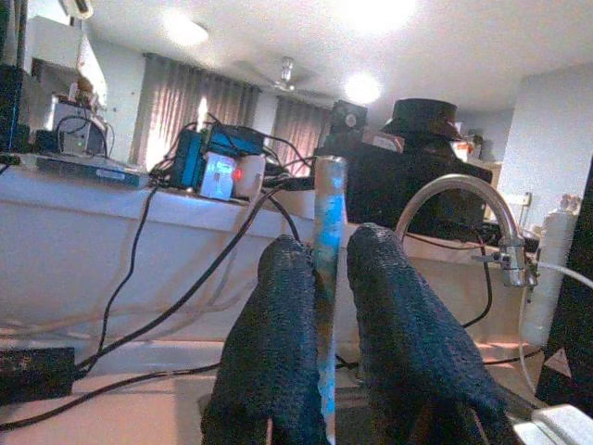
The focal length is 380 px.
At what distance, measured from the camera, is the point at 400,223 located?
22.42 inches

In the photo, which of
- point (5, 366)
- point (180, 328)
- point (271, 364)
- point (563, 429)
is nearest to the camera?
point (271, 364)

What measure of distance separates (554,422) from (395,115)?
2.485 feet

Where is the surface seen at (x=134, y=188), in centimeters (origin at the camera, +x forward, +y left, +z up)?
(43.4, 19.2, 4.4)

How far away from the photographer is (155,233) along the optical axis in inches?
18.02

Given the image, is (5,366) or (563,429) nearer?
(563,429)

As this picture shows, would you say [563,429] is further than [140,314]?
No

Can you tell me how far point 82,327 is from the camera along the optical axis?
0.446 m

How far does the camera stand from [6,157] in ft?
1.298

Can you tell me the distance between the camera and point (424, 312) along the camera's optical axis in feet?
0.217

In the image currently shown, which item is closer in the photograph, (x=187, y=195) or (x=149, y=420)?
(x=149, y=420)

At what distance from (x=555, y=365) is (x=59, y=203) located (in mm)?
732

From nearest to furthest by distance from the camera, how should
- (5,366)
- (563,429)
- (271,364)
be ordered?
1. (271,364)
2. (563,429)
3. (5,366)

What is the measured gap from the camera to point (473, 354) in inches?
2.43

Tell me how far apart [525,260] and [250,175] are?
36.0cm

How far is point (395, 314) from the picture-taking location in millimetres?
68

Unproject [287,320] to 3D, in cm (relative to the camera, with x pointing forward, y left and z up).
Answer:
(6.7, 0.2, -1.7)

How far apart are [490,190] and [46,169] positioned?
51.9cm

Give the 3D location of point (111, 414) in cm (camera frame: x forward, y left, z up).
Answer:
(40.1, 20.2, -20.2)

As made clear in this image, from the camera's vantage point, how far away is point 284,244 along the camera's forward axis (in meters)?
0.099

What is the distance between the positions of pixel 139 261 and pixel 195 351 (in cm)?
15.0

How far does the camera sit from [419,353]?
0.061 meters
